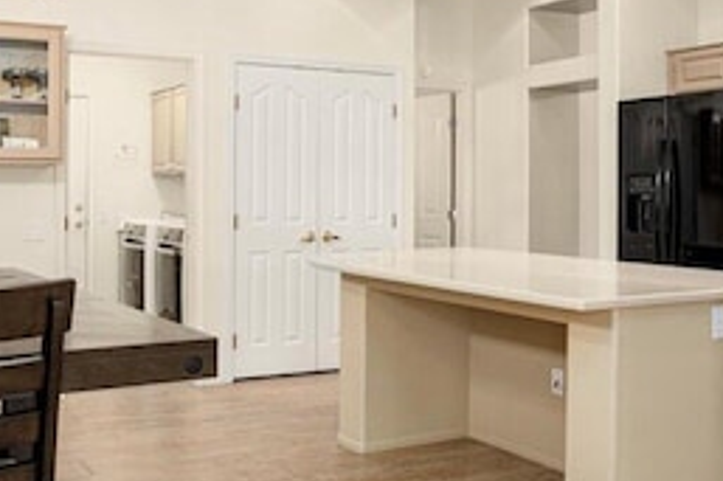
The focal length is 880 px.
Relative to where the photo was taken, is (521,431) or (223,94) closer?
(521,431)

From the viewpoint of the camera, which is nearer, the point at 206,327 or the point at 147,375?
the point at 147,375

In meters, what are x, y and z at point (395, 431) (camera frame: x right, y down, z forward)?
(0.13, 0.86, 4.12)

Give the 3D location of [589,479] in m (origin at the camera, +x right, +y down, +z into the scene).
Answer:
(0.71, 0.76, 2.97)

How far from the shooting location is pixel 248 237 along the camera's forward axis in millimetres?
5480

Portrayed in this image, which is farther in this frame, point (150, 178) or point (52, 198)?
point (150, 178)

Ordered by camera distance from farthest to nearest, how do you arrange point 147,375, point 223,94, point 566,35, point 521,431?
point 566,35, point 223,94, point 521,431, point 147,375

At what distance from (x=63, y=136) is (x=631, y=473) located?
3.17 m

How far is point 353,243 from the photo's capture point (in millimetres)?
5906

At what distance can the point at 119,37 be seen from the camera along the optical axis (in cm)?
493

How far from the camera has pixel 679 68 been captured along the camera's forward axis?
5684 millimetres

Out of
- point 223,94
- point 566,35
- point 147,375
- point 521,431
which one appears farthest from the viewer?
point 566,35

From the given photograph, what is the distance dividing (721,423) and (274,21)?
11.6 feet

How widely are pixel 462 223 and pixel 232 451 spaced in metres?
3.52

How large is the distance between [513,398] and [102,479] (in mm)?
1837

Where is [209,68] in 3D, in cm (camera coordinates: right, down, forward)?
(-94, -105, 528)

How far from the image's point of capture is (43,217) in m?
4.72

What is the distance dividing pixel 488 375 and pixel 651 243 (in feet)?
5.61

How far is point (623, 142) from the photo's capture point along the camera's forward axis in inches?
221

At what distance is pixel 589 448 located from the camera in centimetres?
297

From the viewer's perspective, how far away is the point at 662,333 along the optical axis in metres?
3.00

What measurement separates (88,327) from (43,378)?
1.82 ft

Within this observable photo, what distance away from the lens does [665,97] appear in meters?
5.39
